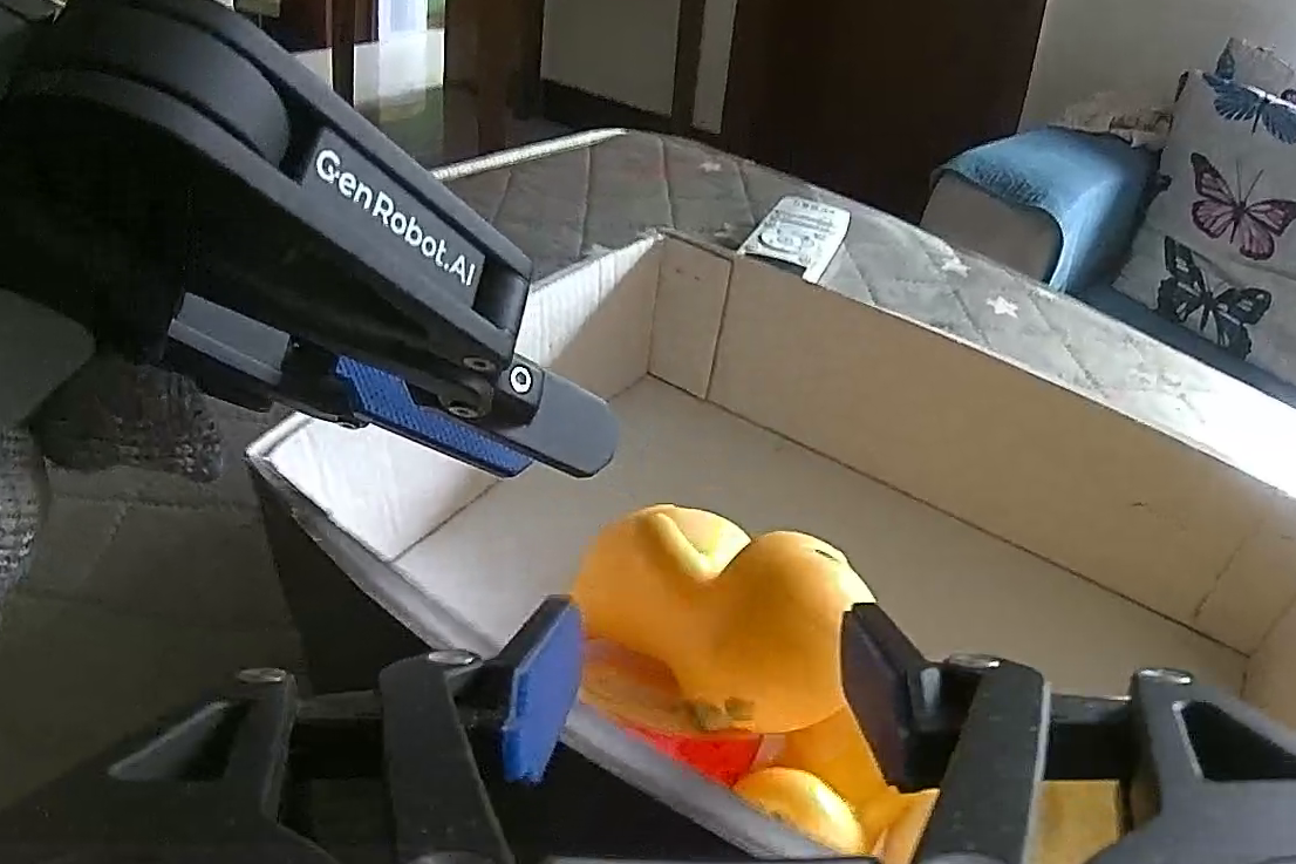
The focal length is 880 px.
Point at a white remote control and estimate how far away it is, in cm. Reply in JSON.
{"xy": [799, 232], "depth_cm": 49.3}
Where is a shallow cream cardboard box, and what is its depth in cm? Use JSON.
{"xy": [946, 361], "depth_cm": 29.3}
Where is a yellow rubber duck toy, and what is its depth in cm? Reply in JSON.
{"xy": [747, 631], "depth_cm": 18.2}
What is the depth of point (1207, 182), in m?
1.299
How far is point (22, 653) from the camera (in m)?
0.206
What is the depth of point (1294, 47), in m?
1.387
